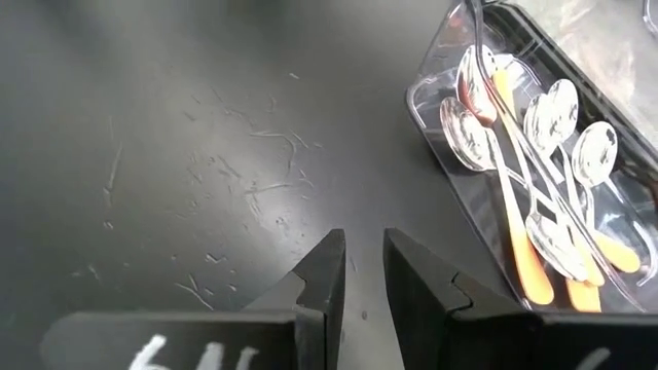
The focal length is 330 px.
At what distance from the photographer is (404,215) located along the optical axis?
0.24 m

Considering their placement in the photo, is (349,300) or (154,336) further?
(349,300)

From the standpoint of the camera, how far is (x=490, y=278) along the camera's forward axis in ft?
0.77

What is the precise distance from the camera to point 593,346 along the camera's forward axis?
34 mm

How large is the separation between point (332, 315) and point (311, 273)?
0.034 ft

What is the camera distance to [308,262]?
0.248 ft

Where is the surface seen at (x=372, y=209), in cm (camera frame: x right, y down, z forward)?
(2.7, 1.7, 23.5)

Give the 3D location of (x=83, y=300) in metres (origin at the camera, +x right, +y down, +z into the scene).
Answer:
(-0.138, 0.063, 0.180)

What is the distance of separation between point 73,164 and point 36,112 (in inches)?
1.74

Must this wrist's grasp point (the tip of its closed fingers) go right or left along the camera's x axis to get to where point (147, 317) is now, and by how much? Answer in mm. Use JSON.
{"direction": "left", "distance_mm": 30}

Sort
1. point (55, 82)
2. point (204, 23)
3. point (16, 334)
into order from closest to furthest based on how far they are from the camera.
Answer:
point (16, 334) < point (55, 82) < point (204, 23)

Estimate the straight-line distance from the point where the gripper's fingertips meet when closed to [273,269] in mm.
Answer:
114

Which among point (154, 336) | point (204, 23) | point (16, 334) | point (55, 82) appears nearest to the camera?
point (154, 336)

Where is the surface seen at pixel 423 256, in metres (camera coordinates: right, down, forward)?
(0.022, 0.018, 0.082)

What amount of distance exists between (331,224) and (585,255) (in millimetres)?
187

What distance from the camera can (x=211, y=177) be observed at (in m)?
0.22

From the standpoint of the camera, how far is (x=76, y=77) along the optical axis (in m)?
0.22

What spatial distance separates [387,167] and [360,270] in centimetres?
8.0

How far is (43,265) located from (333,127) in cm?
19.6

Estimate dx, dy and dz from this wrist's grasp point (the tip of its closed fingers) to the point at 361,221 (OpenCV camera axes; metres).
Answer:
(0.008, 0.007, 0.121)

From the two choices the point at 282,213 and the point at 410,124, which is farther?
the point at 410,124

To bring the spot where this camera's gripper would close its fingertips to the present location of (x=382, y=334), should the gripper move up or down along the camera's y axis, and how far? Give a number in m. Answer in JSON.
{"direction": "down", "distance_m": 0.075}

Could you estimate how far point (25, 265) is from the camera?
7.08 inches

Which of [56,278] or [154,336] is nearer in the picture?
[154,336]

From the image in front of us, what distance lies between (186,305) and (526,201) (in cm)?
24.6

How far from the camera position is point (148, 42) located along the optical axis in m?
0.24

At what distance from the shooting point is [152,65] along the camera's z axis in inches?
9.33
